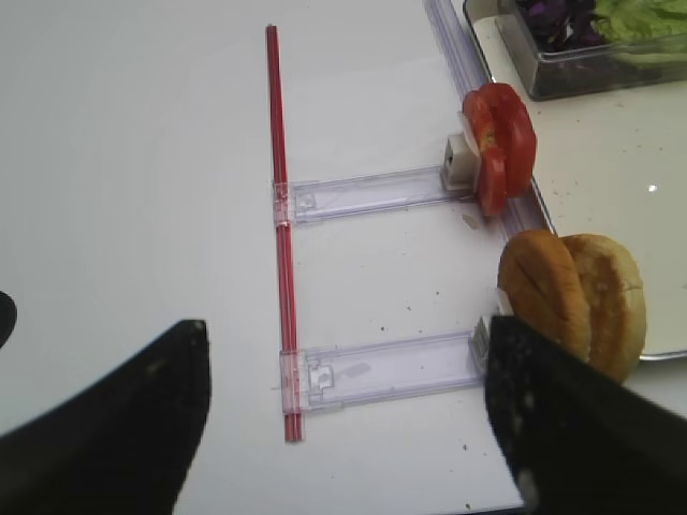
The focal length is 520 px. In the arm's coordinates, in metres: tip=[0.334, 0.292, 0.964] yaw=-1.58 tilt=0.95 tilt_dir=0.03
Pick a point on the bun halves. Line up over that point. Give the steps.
Bun halves: pixel (574, 302)
Spot straight below the gripper: (362, 485)
Error right in the picture ≈ 0.104 m
Error up in the picture ≈ 0.067 m
Picture right, in the arm's axes = (cos(yaw), sin(yaw)) = (cos(-1.58), sin(-1.58)) = (-0.009, -1.000)
Picture up, in the arm's axes = (-sin(yaw), cos(yaw)) = (1.000, -0.009)
Move = error right · picture right + error up · picture up = 0.104 · (-0.009, -1.000) + 0.067 · (1.000, -0.009) = (0.066, -0.105) m
New position = tip + move = (0.334, 0.292) + (0.066, -0.105) = (0.400, 0.187) m
Length of the move = √(0.066² + (-0.105)²) = 0.124 m
Lined up to begin with (within 0.02 m)? 0.124 ≥ 0.02, so no
